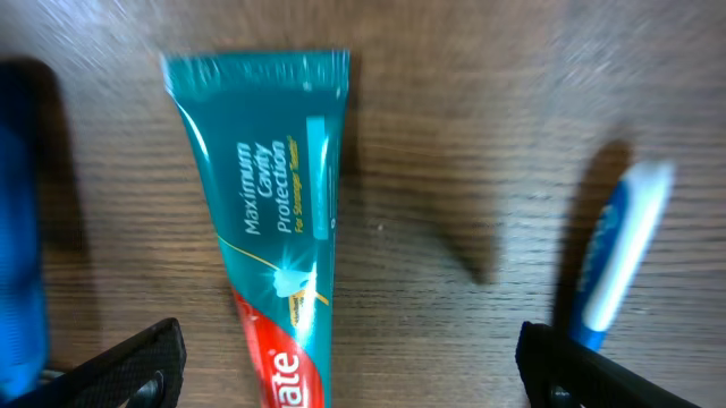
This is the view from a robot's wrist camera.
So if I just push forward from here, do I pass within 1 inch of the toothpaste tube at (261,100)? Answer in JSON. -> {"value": false}
